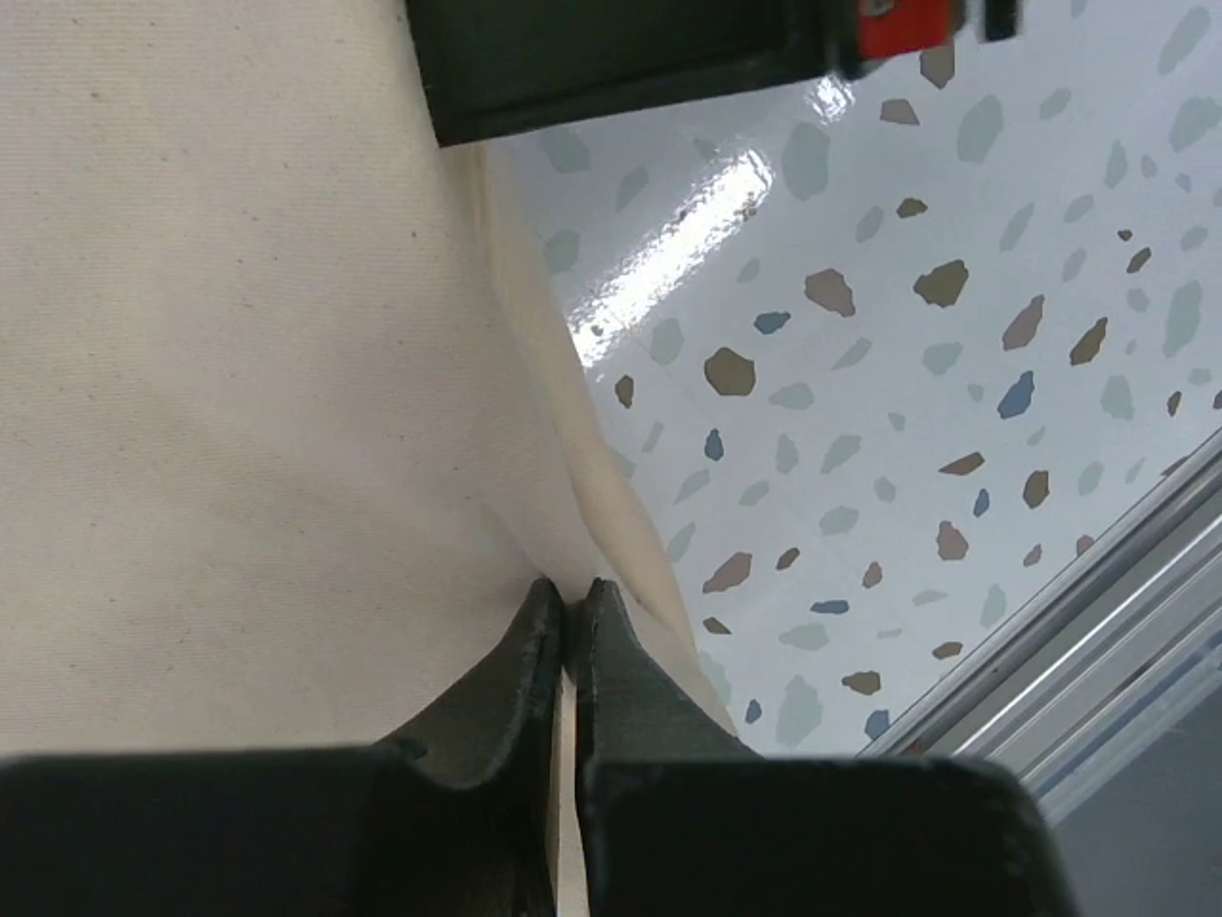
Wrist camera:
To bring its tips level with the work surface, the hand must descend 0.091 m.
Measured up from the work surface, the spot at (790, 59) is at 0.134 m.
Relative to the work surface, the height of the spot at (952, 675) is 0.000 m.
